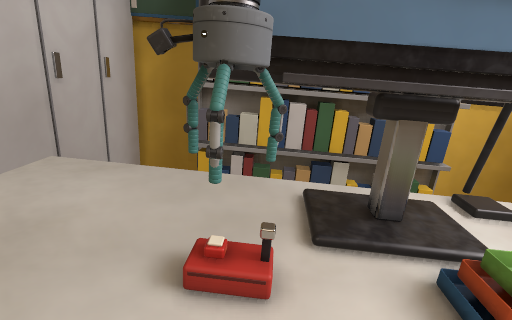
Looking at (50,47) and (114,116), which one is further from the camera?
(114,116)

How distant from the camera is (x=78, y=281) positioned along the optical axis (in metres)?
0.465

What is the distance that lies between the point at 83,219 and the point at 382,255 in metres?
0.689

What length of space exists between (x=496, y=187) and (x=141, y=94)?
284.9 centimetres

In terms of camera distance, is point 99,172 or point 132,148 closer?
point 99,172

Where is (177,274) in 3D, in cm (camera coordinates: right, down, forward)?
(-14.3, 20.9, 49.8)

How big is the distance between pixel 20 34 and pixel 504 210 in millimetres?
1850

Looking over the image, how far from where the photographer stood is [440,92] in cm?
53.6

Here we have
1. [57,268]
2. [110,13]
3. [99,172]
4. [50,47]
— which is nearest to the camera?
[57,268]

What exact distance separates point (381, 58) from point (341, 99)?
1397mm

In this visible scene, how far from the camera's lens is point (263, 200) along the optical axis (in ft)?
2.671

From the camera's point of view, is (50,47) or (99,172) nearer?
(99,172)

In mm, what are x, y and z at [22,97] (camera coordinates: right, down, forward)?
(-989, -265, 1159)

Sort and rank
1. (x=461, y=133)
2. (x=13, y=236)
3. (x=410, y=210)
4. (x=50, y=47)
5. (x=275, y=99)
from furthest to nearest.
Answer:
(x=461, y=133) → (x=50, y=47) → (x=410, y=210) → (x=13, y=236) → (x=275, y=99)

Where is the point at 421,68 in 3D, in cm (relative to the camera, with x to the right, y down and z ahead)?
(31.5, -17.4, 52.1)

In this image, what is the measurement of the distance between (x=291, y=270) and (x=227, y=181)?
45.6cm

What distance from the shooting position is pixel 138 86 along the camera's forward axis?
2119 mm

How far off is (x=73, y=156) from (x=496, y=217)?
6.037 ft

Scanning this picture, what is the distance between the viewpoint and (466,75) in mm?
525

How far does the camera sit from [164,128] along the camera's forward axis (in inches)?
86.70

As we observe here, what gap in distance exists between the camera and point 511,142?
201.0 cm

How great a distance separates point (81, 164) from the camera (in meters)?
0.979

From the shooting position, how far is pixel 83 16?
1.462 meters
